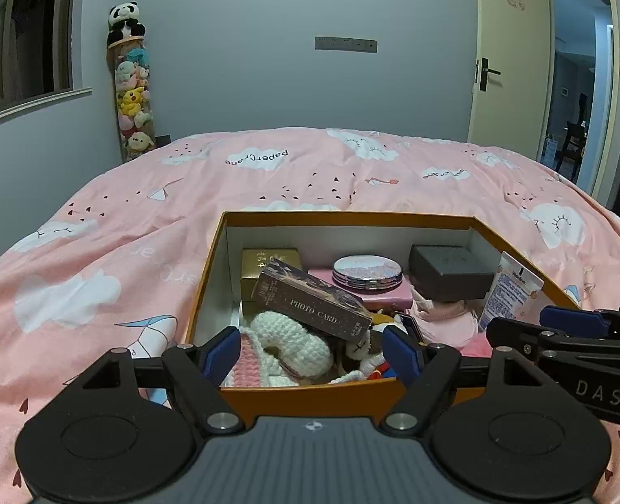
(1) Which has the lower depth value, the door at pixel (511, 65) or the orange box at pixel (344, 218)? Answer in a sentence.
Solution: Checking the door at pixel (511, 65) against the orange box at pixel (344, 218), the one with less depth is the orange box.
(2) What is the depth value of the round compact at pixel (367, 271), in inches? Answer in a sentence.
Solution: The camera sees the round compact at pixel (367, 271) at a depth of 11.1 in.
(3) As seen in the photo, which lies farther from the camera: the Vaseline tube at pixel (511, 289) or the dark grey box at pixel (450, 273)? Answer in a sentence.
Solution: Comparing the dark grey box at pixel (450, 273) and the Vaseline tube at pixel (511, 289), the more distant object is the dark grey box.
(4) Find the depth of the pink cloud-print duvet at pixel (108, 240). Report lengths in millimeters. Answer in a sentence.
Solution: The pink cloud-print duvet at pixel (108, 240) has a depth from the camera of 380 mm.
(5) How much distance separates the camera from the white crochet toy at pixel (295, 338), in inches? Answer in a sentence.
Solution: The distance from the camera to the white crochet toy at pixel (295, 338) is 8.1 in.
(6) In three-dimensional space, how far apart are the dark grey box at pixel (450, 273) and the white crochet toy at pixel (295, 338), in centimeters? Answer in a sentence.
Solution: The actual distance between the dark grey box at pixel (450, 273) and the white crochet toy at pixel (295, 338) is close to 17.3 cm.
